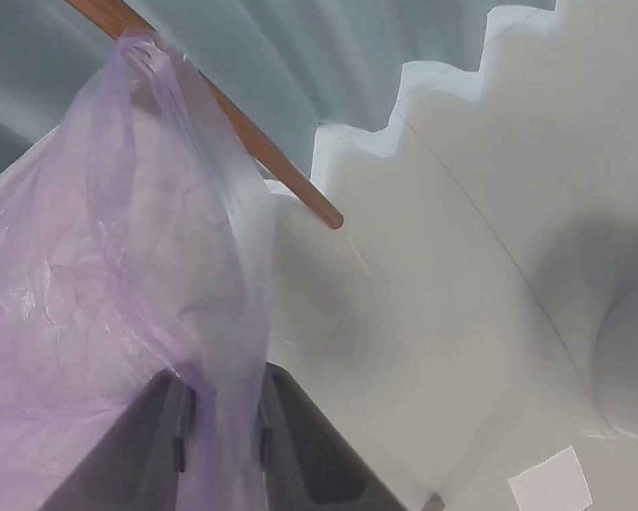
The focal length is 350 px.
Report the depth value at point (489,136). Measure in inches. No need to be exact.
Depth: 21 inches.
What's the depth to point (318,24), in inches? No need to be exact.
Depth: 14 inches.
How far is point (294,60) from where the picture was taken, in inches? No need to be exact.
About 17 inches from the camera.
